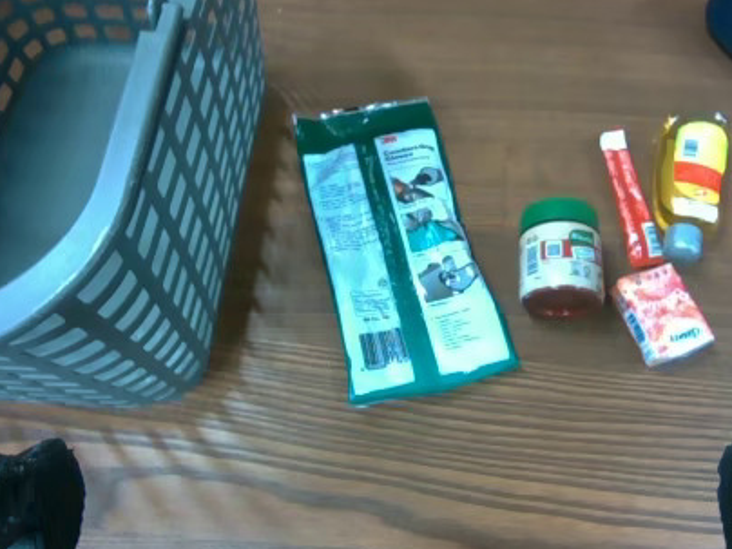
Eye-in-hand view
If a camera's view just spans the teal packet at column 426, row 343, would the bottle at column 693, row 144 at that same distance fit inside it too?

yes

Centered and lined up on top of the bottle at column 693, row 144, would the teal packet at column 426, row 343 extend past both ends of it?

yes

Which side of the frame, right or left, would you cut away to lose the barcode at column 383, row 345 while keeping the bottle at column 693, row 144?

left

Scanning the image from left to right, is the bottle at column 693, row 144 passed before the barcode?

no

